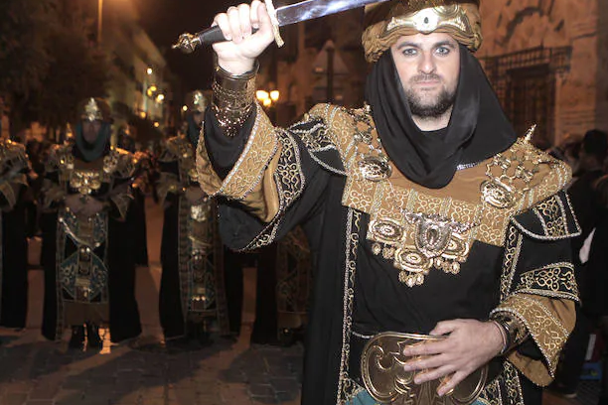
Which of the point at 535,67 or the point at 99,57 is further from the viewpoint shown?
the point at 99,57

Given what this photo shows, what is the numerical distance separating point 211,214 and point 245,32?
224 inches

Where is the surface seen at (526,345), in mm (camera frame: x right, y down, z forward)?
(714, 462, 2372)

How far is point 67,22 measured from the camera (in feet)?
107

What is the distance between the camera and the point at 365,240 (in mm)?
2350

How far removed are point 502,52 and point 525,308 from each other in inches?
520

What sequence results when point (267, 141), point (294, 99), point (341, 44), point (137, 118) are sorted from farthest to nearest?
point (137, 118), point (294, 99), point (341, 44), point (267, 141)

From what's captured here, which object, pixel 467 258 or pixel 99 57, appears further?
pixel 99 57

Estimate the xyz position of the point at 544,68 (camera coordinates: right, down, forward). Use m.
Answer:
(4.32, -2.40, 13.17)

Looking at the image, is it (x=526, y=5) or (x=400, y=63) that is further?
(x=526, y=5)

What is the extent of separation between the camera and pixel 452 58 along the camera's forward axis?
2.42 m

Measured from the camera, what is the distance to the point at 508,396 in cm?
245

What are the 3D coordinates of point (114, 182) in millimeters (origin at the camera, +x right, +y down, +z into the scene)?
(-1918, -207, 7356)

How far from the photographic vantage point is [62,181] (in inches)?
284

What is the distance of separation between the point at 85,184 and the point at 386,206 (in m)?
5.44

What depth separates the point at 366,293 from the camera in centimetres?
235

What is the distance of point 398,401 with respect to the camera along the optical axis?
2265mm

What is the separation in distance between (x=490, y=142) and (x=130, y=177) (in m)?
5.52

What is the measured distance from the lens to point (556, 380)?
20.6 ft

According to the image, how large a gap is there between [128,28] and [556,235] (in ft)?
237

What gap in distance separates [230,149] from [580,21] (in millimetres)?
11345

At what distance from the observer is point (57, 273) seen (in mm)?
7345

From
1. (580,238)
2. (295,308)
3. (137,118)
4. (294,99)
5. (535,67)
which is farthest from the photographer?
(137,118)
